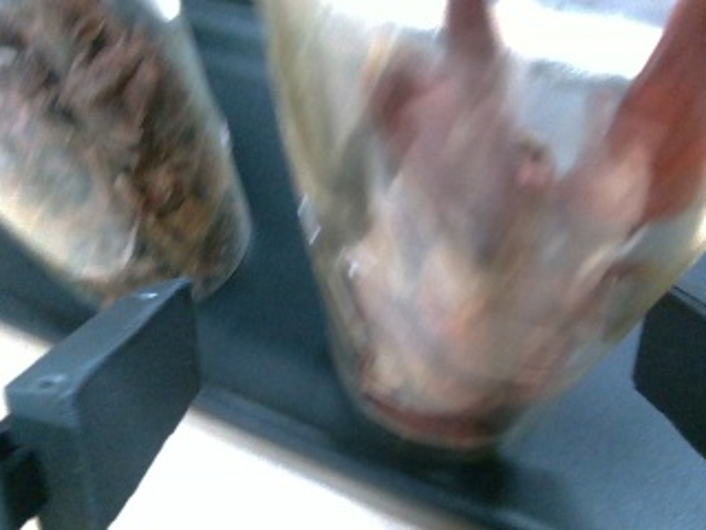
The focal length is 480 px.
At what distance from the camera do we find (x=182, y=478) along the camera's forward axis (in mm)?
139

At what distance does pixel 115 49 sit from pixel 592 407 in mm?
152

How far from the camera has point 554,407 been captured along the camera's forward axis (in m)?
0.136

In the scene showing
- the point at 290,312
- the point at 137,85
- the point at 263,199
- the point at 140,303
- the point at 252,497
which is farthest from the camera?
the point at 263,199

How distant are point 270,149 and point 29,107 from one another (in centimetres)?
9.6

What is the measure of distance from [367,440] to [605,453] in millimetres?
66

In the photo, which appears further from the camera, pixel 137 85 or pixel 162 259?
pixel 162 259

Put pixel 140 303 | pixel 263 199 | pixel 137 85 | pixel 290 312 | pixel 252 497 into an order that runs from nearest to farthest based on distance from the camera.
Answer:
pixel 140 303 → pixel 137 85 → pixel 252 497 → pixel 290 312 → pixel 263 199

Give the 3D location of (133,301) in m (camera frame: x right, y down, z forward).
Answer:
(-0.038, 0.006, 0.085)

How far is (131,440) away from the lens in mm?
73

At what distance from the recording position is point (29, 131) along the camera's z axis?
109mm

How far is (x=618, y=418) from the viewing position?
0.133m

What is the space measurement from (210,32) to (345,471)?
0.213m

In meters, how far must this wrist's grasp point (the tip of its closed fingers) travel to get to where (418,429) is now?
0.042

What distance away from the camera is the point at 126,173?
0.398 feet

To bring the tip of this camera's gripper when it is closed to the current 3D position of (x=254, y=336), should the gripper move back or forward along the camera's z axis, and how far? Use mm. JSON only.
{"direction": "forward", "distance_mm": 40}

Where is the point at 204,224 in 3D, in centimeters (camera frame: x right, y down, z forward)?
(-4.4, -1.2, 14.5)

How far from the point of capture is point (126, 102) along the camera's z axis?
112mm

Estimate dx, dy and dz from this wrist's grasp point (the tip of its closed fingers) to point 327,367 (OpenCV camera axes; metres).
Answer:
(-0.022, 0.025, 0.034)

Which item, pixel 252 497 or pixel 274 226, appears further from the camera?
pixel 274 226

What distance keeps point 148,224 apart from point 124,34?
0.048m

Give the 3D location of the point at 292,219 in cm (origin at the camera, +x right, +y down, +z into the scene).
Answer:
(-2.2, -1.6, 17.5)

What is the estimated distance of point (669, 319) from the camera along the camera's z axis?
8.1cm

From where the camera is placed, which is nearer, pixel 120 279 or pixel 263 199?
pixel 120 279

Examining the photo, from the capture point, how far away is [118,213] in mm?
127

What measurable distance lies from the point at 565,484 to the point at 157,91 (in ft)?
0.471

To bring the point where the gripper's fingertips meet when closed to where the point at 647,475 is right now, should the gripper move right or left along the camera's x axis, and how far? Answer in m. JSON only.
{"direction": "right", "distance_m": 0.065}
